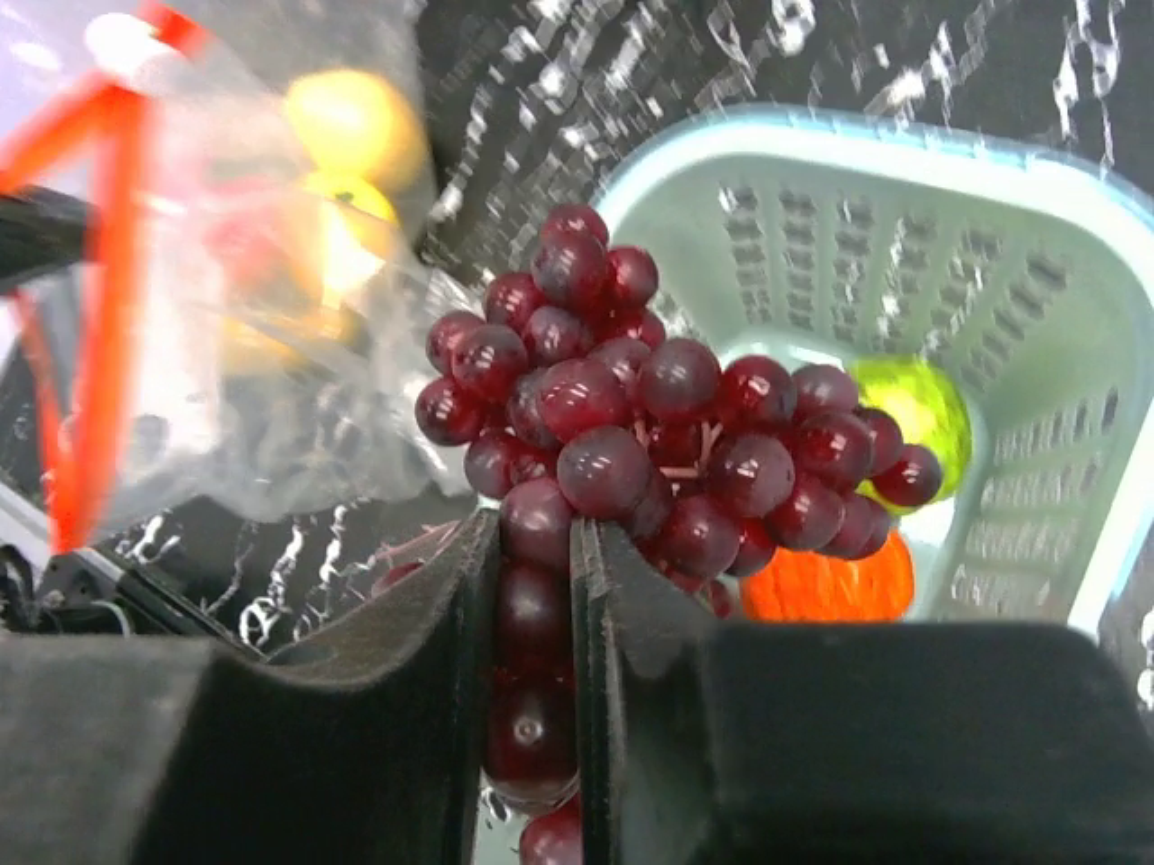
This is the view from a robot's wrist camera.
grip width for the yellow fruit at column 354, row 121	3.6 inches
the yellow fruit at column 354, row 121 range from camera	17.0 inches
